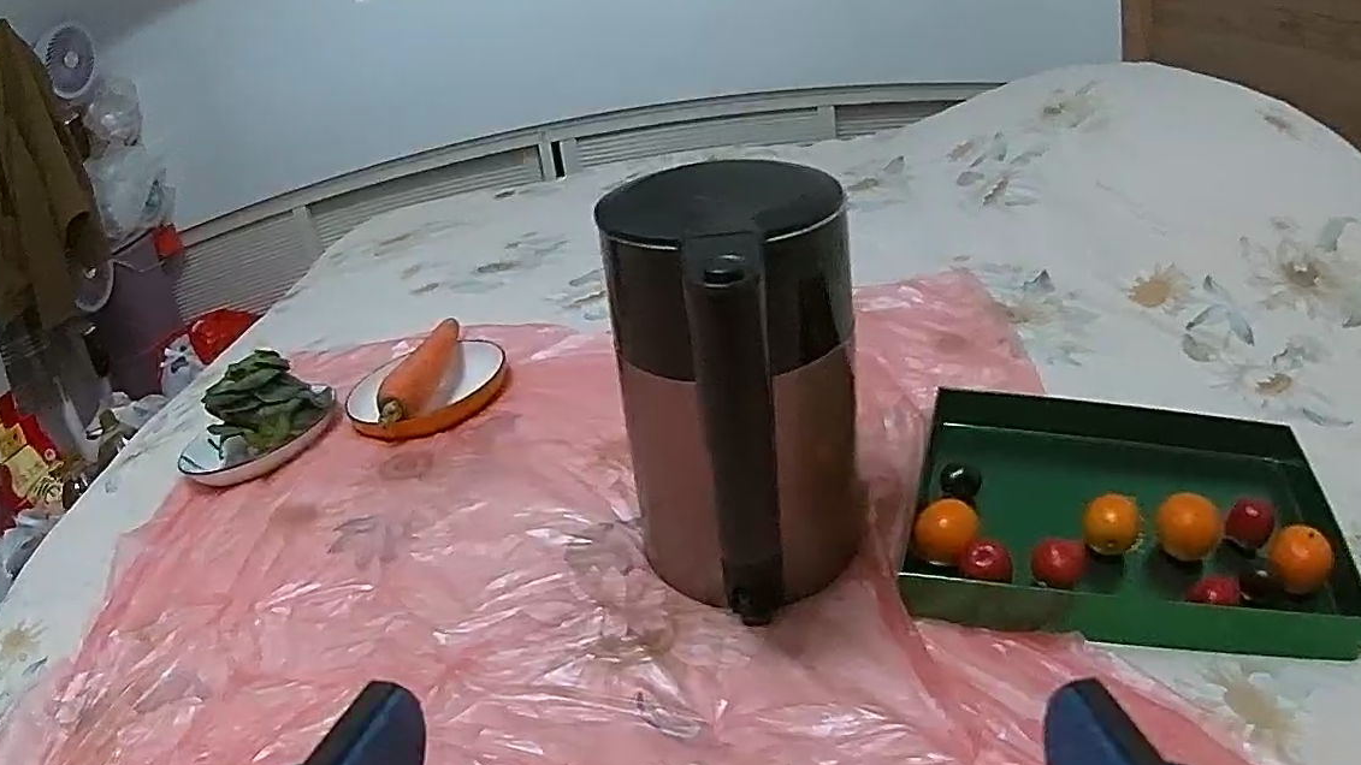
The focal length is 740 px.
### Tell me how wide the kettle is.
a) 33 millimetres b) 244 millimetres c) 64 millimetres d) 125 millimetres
d

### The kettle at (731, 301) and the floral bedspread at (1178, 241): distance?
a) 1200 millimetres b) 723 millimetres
b

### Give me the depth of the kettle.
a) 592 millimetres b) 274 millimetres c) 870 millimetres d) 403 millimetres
b

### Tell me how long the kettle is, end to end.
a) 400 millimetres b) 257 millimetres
b

